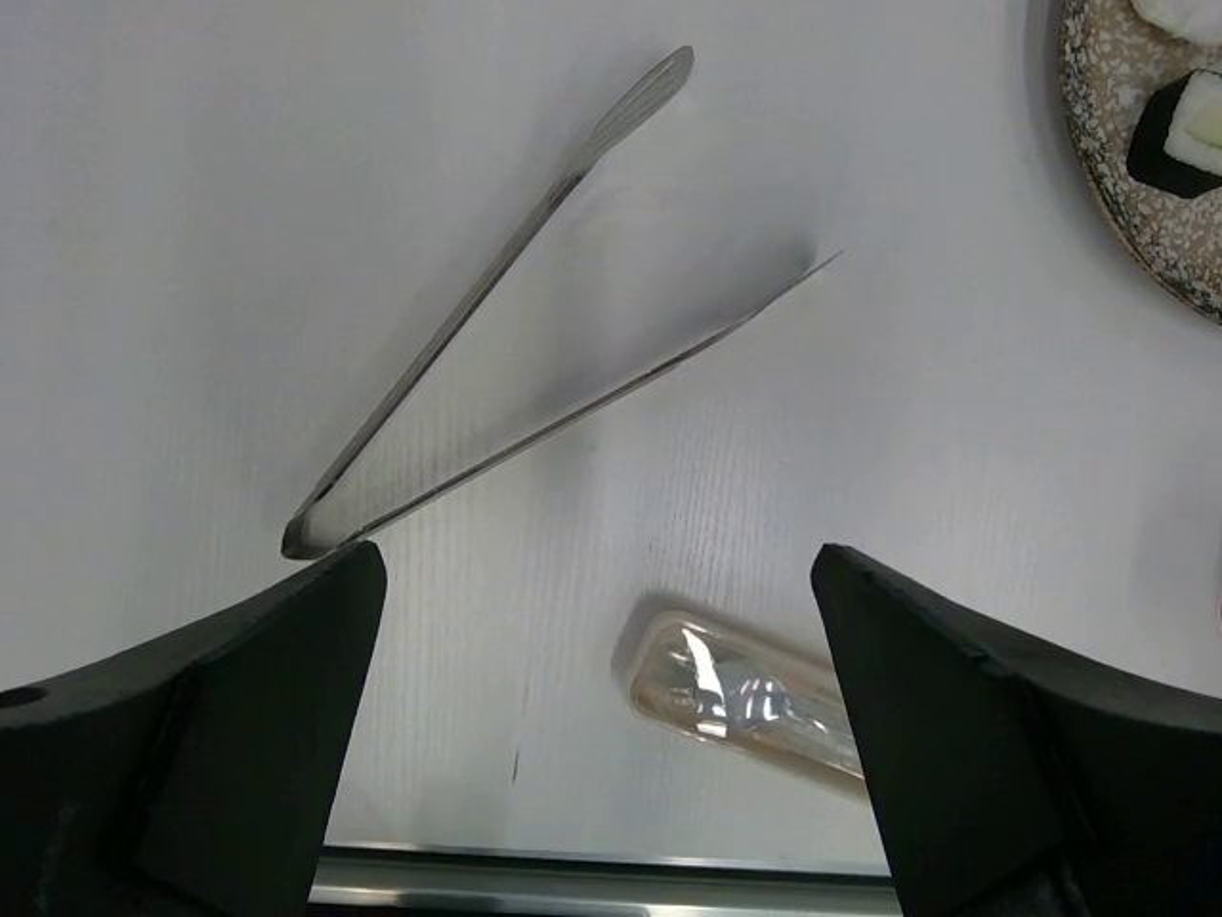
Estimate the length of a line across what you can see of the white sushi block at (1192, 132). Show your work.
Actual span ≈ 3.9 cm
Opposite edges: (1192, 75), (1192, 165)
Span in the image = 165 - 75 = 90 px
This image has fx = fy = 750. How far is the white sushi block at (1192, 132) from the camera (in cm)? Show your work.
Distance from the camera = focal length * actual span / span in the image = 750 * 3.9 / 90 = 32.5 cm
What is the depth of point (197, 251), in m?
0.323
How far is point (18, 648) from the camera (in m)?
0.333
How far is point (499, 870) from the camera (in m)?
0.355
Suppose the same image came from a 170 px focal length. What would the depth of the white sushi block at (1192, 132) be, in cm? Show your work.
Distance from the camera = focal length * actual span / span in the image = 170 * 3.9 / 90 = 7.4 cm
